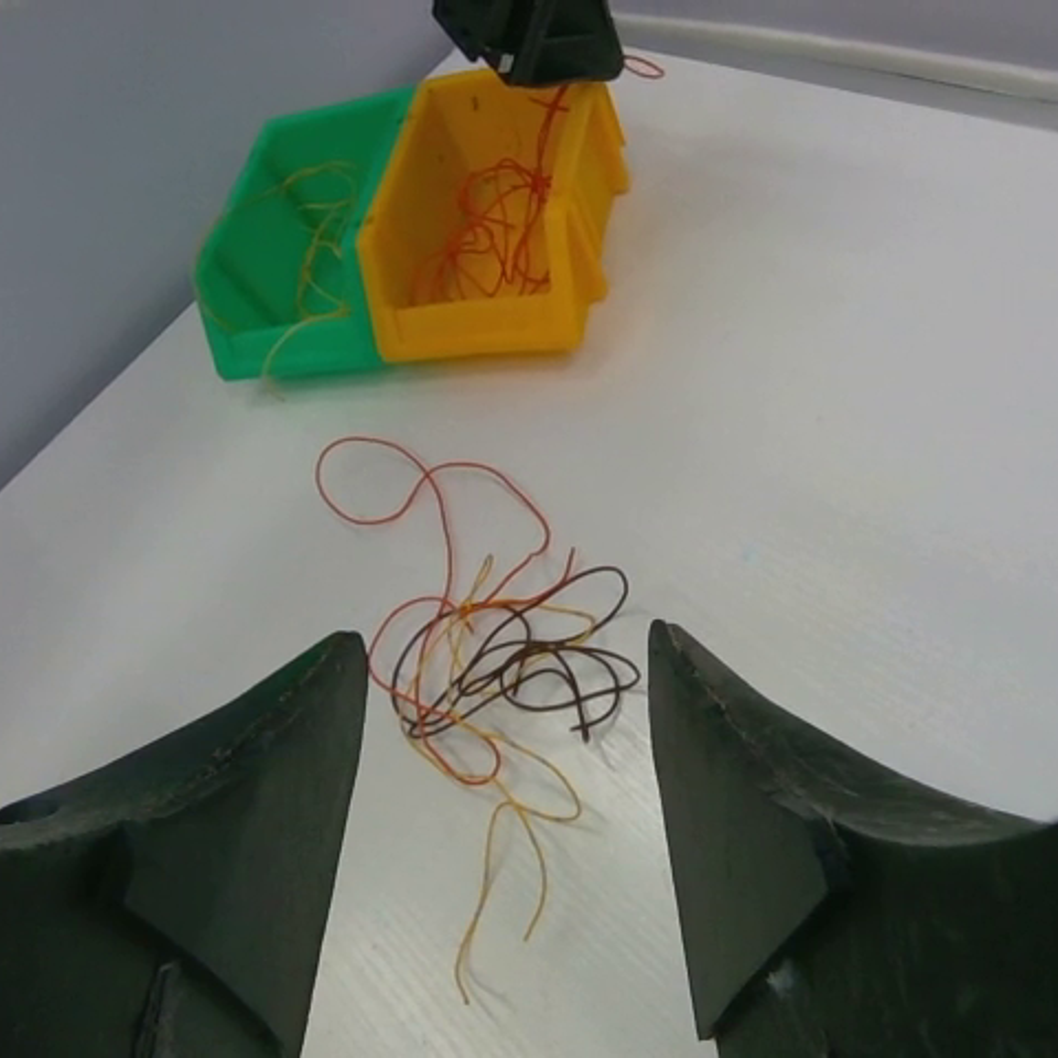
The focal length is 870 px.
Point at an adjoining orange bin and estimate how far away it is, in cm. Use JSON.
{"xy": [474, 126], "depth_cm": 54.0}
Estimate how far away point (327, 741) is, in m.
0.118
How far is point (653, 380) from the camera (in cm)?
45.1
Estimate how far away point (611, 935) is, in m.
0.322
